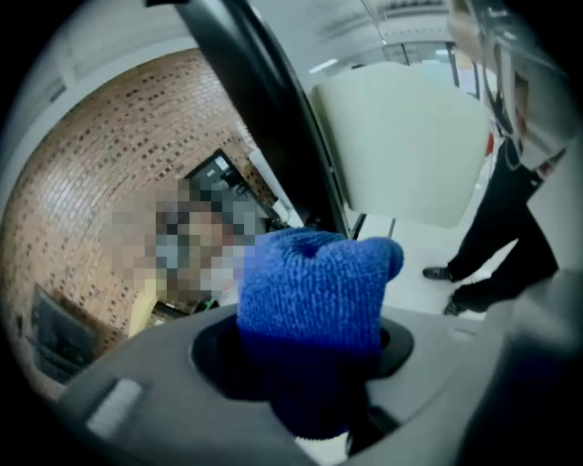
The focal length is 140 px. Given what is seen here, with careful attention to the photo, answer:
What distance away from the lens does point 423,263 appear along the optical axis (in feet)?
2.268

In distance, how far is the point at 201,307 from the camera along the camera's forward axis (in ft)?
3.994

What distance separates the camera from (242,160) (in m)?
1.373

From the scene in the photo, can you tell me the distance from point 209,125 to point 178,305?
1.809 metres

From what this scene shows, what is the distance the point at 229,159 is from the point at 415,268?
1.495 metres

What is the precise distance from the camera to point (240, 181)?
3.333 feet

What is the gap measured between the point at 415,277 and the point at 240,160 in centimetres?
183.8

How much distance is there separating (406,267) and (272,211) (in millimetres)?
1271

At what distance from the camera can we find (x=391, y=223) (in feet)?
3.173

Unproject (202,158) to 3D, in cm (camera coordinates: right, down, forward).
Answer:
(-88.6, -69.2, 105.8)

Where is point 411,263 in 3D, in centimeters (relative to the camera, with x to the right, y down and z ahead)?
(72.9, 19.9, 73.3)

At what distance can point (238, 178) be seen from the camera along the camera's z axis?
100.0 cm

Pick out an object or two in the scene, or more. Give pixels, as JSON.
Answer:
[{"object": "frame bar", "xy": [264, 119]}, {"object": "cloth", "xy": [310, 301]}]

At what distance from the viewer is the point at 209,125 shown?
1.015 meters

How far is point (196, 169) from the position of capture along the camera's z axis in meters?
0.764
